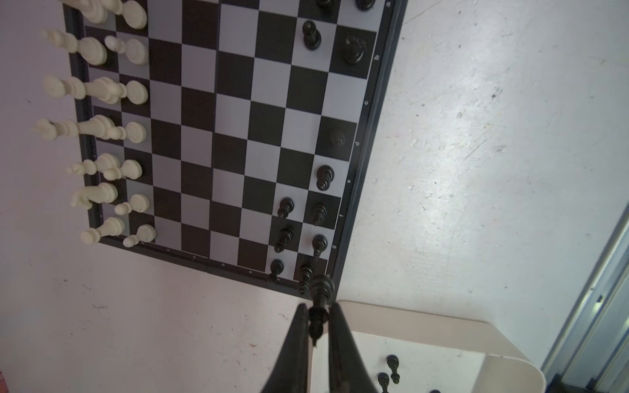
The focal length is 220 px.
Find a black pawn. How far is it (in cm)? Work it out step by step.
Pixel: (311, 33)
Edge pixels: (310, 20), (313, 49)
Apparent size = sqrt((313 - 310)^2 + (49 - 20)^2) = 29 px
Real size: about 1.8 cm
Distance from the camera = focal length * real size / apparent size = 220 * 1.8 / 29 = 13.7 cm
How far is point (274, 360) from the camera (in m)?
0.26
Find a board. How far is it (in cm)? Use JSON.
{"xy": [252, 99], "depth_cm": 16.6}
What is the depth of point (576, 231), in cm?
18.1
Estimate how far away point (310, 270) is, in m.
0.19
